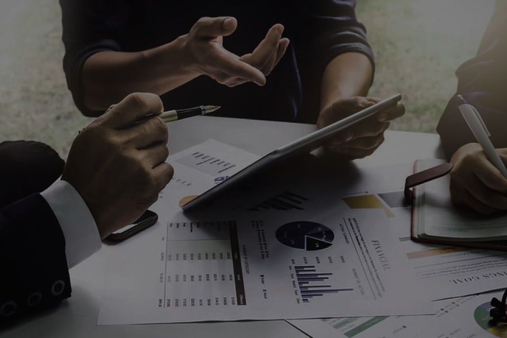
> How long do you think the black tablet @ <288, 152> is?
approximately 0.225m
> How long is the financial chart paper @ <256, 260> from one end to the other?
approximately 0.263m
> If I'm looking through this camera, how far away is the pen clip @ <476, 116>?
approximately 0.830m
> How far does the black smartphone @ <133, 227> lie from the point of view of this shot?
approximately 0.766m
